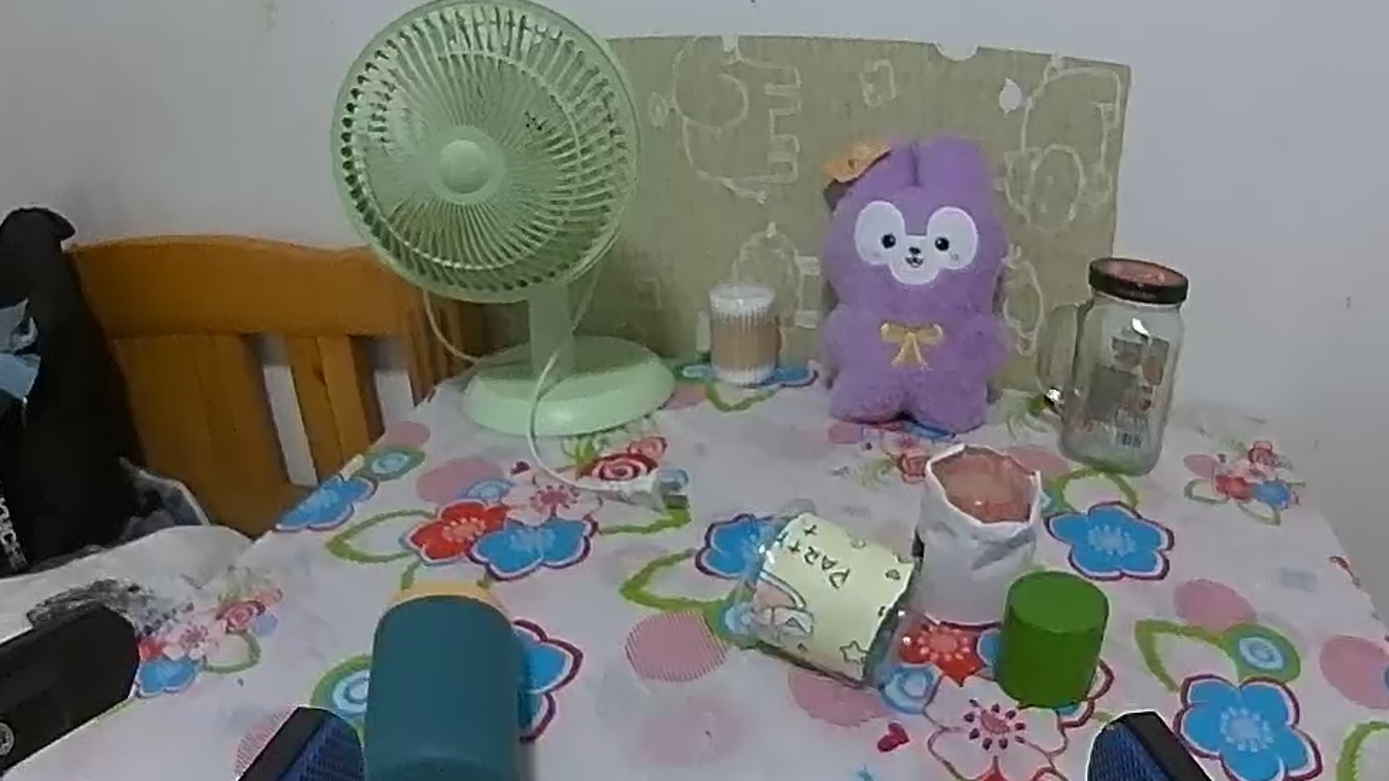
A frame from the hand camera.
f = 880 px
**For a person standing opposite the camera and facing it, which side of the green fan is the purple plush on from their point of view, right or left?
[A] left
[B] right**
A

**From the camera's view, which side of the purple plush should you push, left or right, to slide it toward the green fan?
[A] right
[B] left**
A

